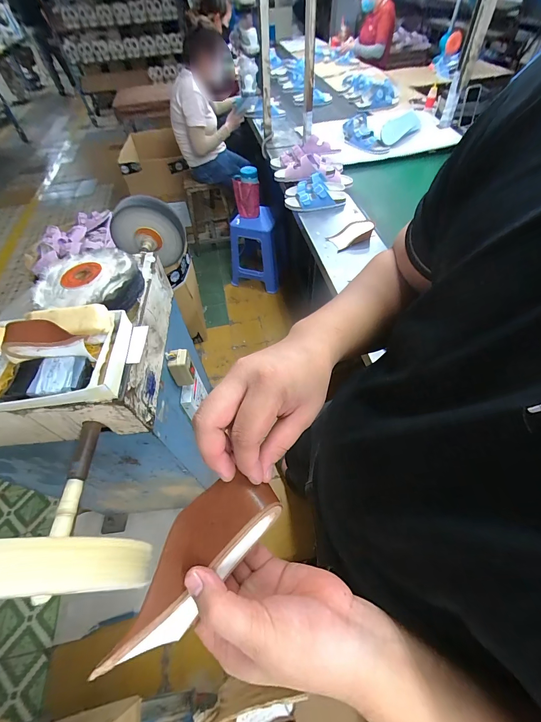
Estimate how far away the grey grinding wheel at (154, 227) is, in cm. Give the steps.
Edge pixels: (112, 213), (187, 245)
Real size ≈ 26.9 cm
Size in pixels = √((187 − 112)² + (245 − 213)²) = 82 px
Focal length ≈ 300 px
Distance = focal length × real size ÷ size in pixels = 300 × 26.9 ÷ 82 = 98.4 cm
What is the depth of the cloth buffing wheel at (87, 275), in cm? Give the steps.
Edge pixels: (35, 282), (144, 285)
Real size ≈ 25.0 cm
Size in pixels = √((144 − 35)² + (285 − 282)²) = 109 px
Distance = focal length × real size ÷ size in pixels = 300 × 25.0 ÷ 109 = 68.8 cm
